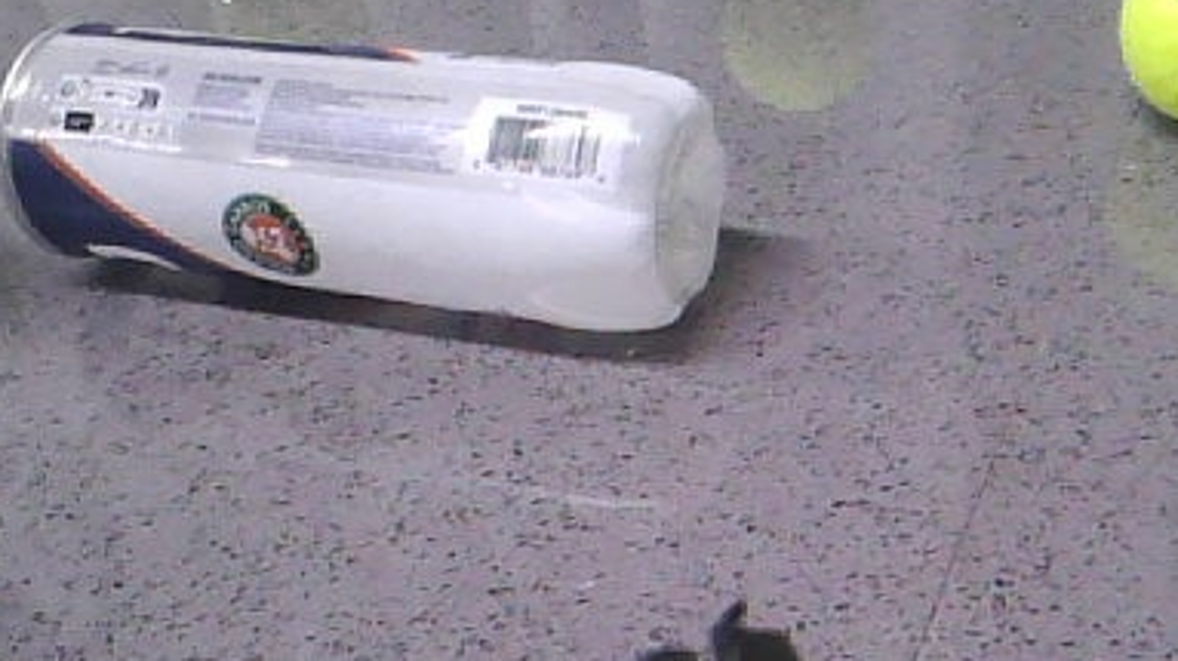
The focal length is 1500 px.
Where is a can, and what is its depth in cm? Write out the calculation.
Location: (524, 189)
Endpoints: (346, 292), (370, 47)
Size in the image = sqrt((370 - 346)^2 + (292 - 47)^2) = 246 px
Physical size ≈ 6.9 cm
Depth = focal length * physical size / size in the image = 1500 * 6.9 / 246 = 42.1 cm
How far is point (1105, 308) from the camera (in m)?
0.404
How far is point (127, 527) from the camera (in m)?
0.371
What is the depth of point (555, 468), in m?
0.373
